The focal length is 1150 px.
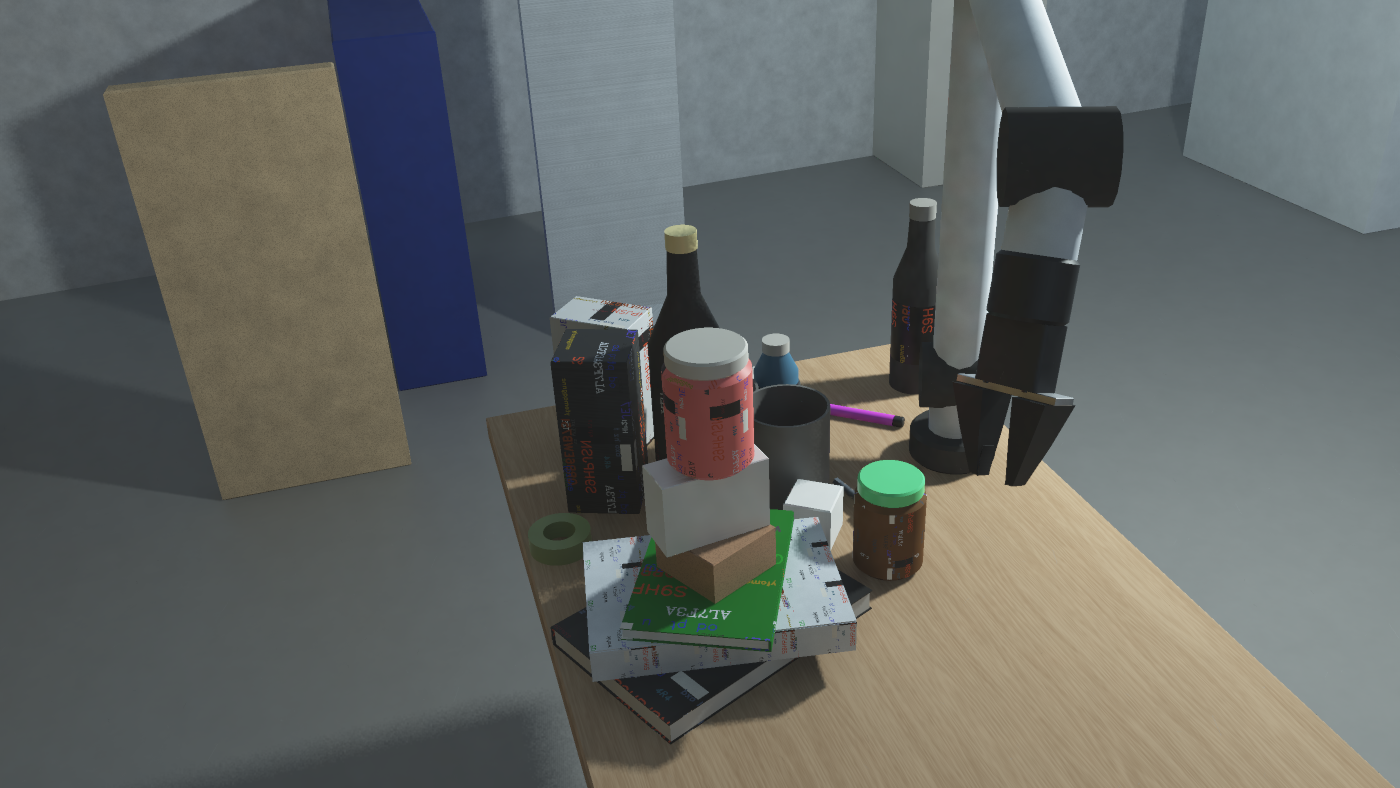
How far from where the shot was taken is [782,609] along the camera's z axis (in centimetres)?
96.8

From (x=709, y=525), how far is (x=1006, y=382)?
271 millimetres

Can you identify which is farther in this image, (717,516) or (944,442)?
(944,442)

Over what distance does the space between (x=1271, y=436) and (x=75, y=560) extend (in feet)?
7.86

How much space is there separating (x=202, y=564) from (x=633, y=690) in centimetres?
151.6

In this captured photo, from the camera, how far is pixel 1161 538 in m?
2.11

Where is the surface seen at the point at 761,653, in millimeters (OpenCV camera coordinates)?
(51, 215, 955)

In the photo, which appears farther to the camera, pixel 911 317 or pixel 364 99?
pixel 364 99

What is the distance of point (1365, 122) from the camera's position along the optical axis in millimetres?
3233

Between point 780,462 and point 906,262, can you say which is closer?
point 780,462

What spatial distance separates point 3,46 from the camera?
3.05 meters

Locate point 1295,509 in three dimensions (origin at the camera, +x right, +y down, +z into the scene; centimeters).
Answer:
(112.1, 21.7, 216.8)

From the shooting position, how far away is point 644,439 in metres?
1.22

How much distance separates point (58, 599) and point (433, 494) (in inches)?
27.26

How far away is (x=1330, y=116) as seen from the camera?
3346mm

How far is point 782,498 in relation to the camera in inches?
45.83

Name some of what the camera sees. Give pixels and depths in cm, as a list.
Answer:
- box (704,505): 94.3 cm

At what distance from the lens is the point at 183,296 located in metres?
2.14
